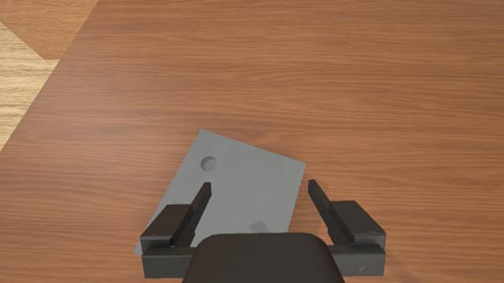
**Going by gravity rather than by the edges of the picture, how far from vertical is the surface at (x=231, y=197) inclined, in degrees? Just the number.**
90

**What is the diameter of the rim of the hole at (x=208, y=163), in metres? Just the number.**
0.017

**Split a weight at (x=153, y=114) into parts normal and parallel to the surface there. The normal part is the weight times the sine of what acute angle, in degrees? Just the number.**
90

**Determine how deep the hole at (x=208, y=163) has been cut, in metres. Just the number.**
0.003

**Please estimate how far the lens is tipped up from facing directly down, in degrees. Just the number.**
27

